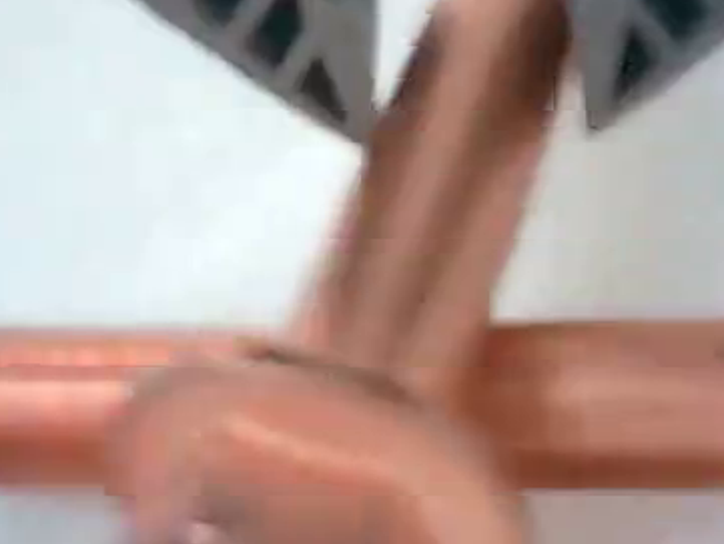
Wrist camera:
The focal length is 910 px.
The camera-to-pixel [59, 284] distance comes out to 0.13 meters.
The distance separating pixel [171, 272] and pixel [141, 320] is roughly 0.01 meters.
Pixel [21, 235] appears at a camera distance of 0.12 meters.
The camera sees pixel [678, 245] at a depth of 0.14 meters.
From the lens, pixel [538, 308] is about 0.15 meters away.
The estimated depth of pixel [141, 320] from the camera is 0.13 meters.
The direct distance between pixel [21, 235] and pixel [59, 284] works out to 0.01 meters.
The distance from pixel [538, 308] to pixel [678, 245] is 0.02 meters.
